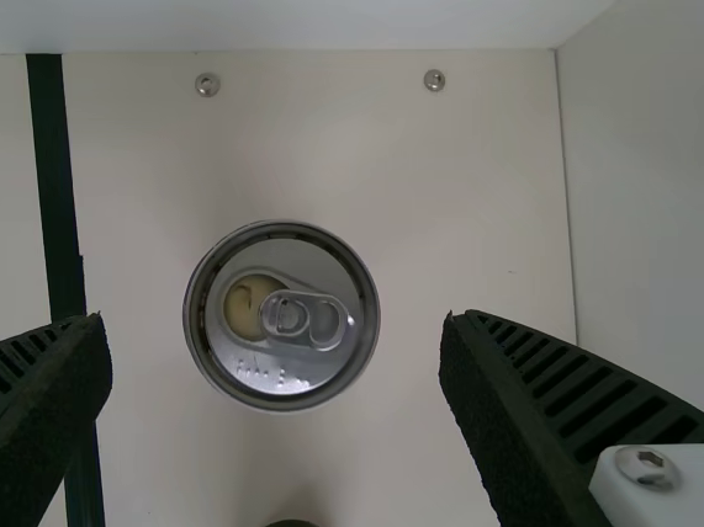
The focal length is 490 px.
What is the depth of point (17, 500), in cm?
7.5
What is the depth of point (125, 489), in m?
0.274
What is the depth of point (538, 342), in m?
0.094
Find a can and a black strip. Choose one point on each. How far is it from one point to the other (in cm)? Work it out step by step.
Can: pixel (282, 310), depth ~ 13.7 cm
Black strip: pixel (45, 68), depth ~ 26.8 cm
Gap in the image plane ~ 19.3 cm
Depth gap = 26.8 - 13.7 = 13.1 cm
Total distance = sqrt(gap in the image plane**2 + depth gap**2) = sqrt(19.3**2 + 13.1**2) = 23.3 cm
